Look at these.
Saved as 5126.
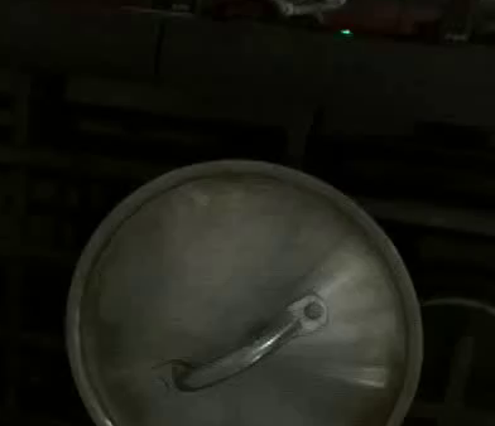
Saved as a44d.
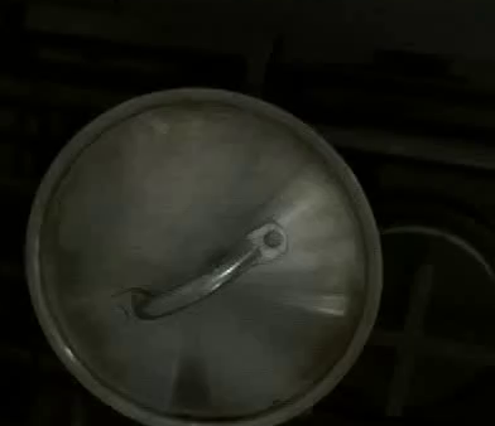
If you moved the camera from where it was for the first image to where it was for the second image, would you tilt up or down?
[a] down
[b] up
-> a
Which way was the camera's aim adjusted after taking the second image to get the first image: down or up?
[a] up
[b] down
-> a
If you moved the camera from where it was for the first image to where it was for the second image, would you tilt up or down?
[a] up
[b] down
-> b
